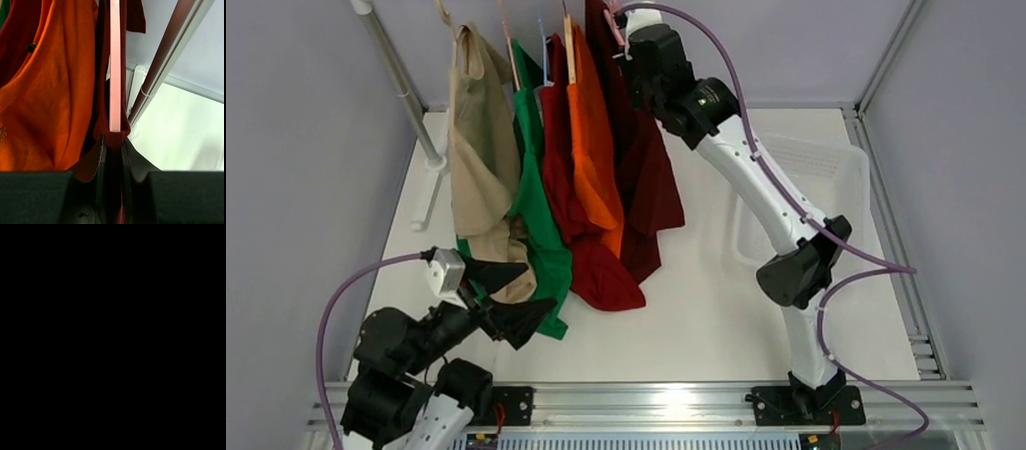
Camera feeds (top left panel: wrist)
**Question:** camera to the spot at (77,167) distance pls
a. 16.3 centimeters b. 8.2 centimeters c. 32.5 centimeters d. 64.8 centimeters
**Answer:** b

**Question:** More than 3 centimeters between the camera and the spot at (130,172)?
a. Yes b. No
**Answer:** a

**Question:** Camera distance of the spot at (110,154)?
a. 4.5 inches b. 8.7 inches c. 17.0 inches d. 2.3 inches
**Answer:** a

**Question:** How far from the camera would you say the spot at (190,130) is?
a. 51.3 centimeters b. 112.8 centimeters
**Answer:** a

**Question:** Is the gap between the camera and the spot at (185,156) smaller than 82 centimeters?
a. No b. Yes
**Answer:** b

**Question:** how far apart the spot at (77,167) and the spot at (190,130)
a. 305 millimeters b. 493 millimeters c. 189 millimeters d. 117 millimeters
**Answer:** b

